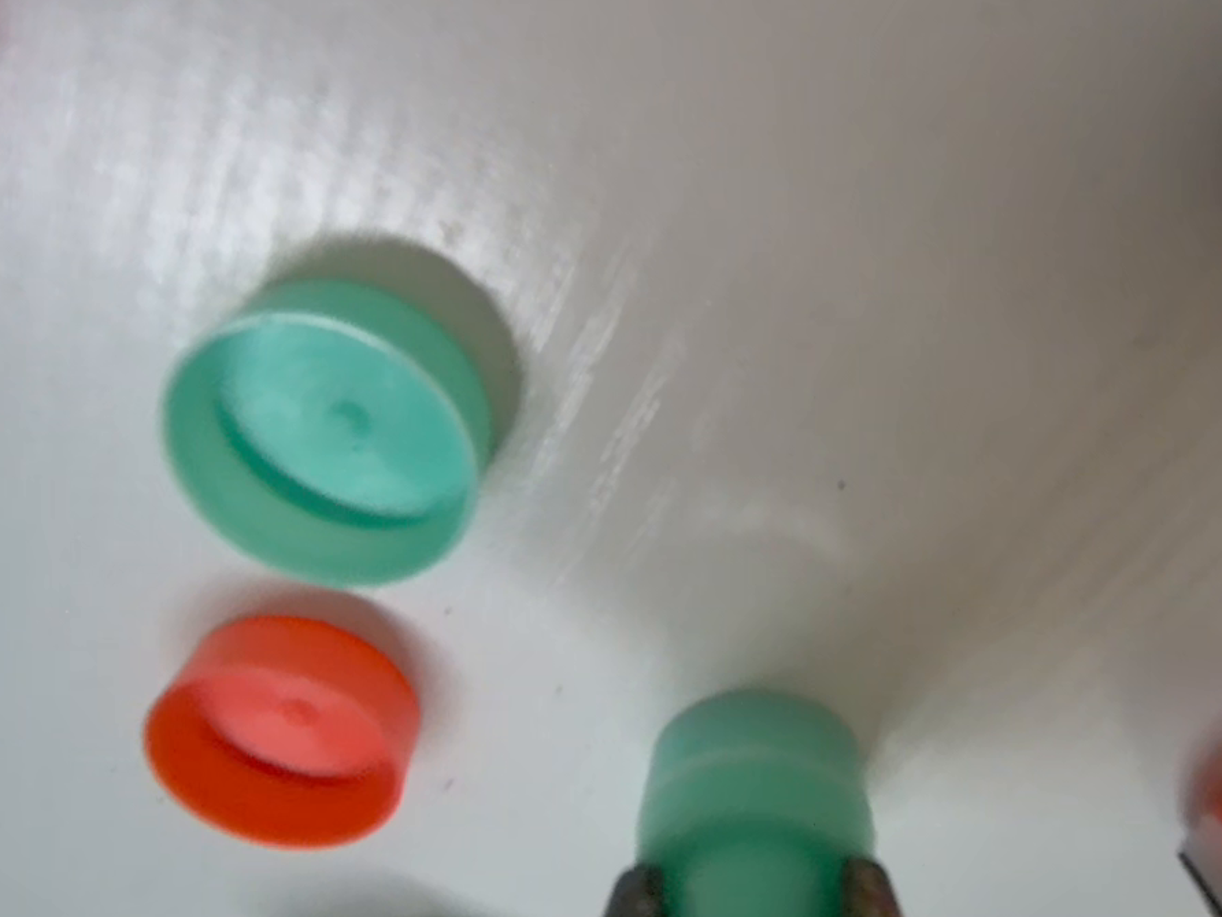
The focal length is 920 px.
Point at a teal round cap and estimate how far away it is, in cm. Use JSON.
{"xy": [321, 406], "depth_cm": 7.6}
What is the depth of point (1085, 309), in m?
0.08
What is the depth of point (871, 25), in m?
0.07
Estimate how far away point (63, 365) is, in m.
0.08
